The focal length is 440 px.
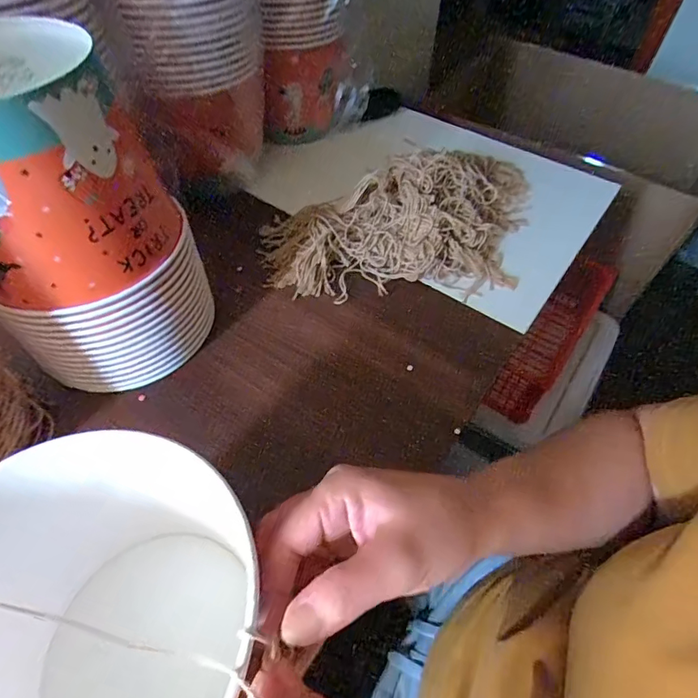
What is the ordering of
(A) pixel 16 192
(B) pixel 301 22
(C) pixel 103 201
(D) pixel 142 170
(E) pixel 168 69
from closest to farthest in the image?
1. (A) pixel 16 192
2. (C) pixel 103 201
3. (D) pixel 142 170
4. (E) pixel 168 69
5. (B) pixel 301 22

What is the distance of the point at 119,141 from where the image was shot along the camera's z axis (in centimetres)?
29.2

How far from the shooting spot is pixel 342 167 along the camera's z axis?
710mm

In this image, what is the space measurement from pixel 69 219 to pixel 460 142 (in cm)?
67.1

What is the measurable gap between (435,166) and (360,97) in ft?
0.723

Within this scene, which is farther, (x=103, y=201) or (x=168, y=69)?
(x=168, y=69)

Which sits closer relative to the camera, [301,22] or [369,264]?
[369,264]

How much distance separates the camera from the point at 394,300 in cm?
47.9

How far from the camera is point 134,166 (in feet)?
1.023

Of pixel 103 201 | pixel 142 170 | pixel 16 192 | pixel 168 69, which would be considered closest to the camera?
pixel 16 192

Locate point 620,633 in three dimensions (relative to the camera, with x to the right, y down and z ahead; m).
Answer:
(0.135, 0.141, 0.217)

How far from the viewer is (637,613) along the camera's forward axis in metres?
0.214

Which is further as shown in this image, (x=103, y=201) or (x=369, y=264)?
(x=369, y=264)

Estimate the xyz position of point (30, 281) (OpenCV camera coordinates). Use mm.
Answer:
(-214, -45, 303)

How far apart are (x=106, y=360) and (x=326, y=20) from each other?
49.4 cm

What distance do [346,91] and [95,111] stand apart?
0.457 metres

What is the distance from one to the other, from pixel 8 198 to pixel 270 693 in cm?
28.9

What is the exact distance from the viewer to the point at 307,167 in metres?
0.700

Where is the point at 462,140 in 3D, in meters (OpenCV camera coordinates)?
(0.199, -0.363, 0.759)

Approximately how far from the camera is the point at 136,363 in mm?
398

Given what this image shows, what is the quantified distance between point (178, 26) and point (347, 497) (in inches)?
17.97

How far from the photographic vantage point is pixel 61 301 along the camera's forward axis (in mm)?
320

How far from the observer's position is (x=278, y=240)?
51.8cm
